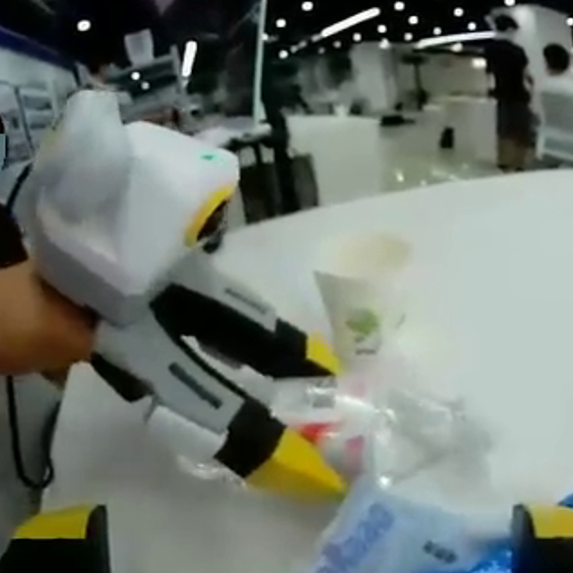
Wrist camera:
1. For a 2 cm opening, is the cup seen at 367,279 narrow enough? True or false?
False
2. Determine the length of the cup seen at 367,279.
About 8.7 cm
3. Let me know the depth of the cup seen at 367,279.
About 23.2 cm
